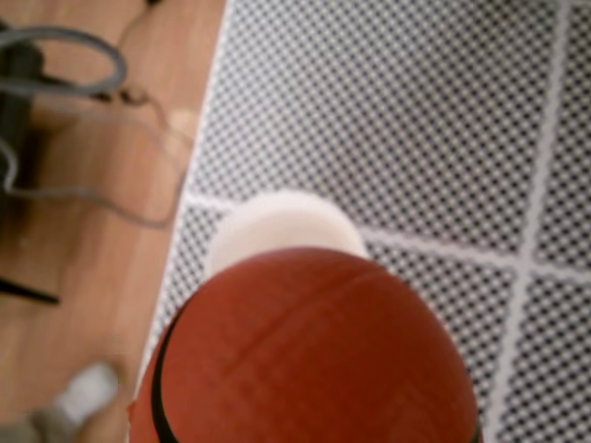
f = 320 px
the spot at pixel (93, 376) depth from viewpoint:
30.6 in
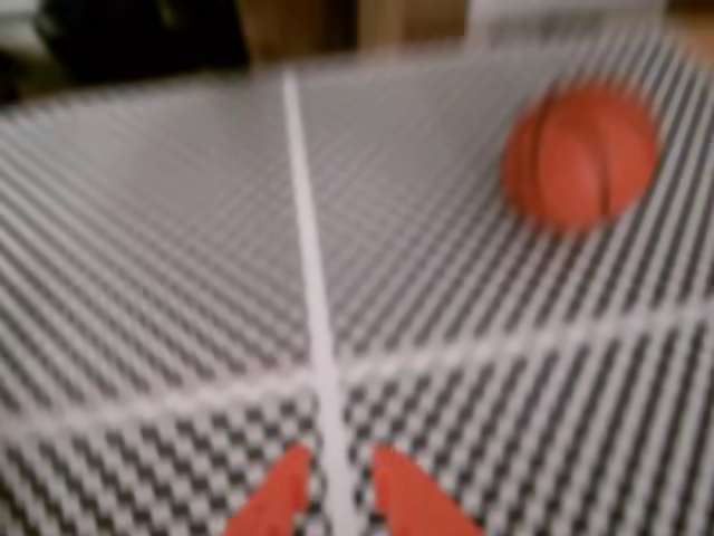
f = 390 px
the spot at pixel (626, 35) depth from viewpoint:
10.1 in
